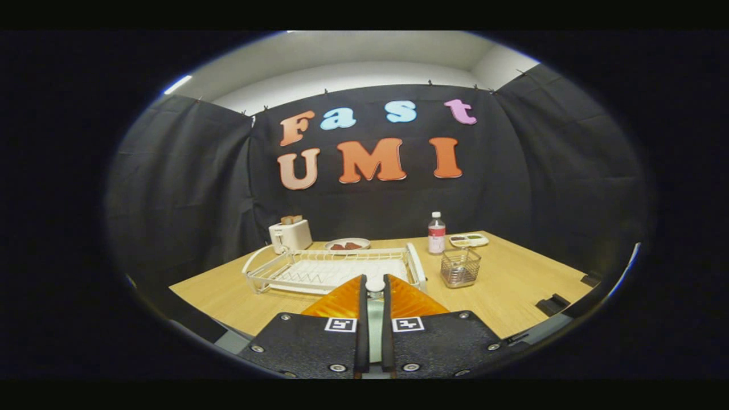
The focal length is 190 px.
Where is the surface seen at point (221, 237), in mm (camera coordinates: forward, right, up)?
(840, -873, -171)

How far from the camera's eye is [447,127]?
834 millimetres

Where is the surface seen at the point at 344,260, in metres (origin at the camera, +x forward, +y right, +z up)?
(0.637, -0.088, -0.195)

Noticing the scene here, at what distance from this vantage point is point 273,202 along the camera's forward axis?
3.317ft

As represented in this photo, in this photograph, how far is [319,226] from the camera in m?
0.984

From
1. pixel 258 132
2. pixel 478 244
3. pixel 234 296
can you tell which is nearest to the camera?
pixel 234 296

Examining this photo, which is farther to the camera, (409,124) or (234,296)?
(409,124)

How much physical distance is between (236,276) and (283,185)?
672 millimetres

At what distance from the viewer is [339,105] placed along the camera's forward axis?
908 mm

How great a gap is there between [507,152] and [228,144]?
65.46 inches

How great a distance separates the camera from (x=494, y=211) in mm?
843

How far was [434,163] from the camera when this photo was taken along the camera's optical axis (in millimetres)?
867

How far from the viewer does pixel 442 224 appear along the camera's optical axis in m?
0.600

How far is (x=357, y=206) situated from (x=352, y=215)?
0.060 meters

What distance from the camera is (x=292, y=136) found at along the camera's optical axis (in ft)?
3.156

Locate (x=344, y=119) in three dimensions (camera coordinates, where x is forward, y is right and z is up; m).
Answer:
(0.911, -0.138, 0.591)

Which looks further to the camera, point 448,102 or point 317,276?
point 448,102

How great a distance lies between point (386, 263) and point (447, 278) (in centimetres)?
22.0

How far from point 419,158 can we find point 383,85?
1.933 feet

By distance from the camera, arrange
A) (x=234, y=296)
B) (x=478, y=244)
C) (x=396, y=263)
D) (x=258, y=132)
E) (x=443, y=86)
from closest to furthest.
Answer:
(x=234, y=296)
(x=396, y=263)
(x=478, y=244)
(x=443, y=86)
(x=258, y=132)

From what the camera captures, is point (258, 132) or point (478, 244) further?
point (258, 132)

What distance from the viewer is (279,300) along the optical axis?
36.4 cm

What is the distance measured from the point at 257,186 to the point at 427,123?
106.2 cm
